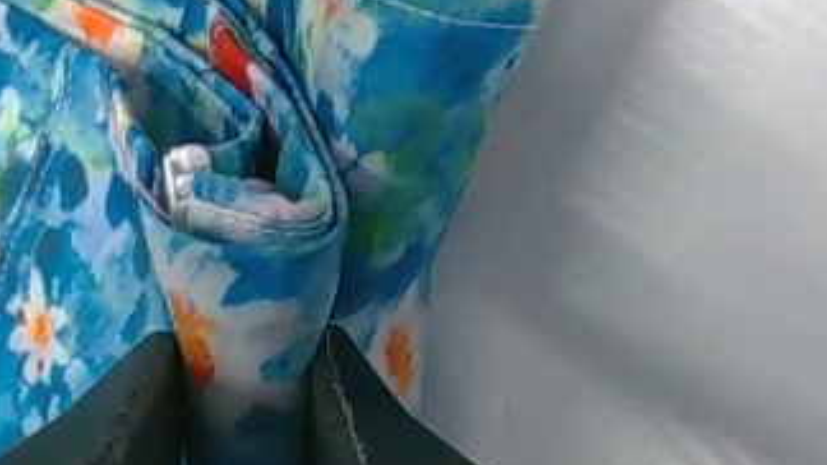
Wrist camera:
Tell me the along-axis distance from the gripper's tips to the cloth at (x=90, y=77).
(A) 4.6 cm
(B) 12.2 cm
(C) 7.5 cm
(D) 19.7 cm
A

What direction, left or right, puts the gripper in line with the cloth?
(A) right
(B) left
B

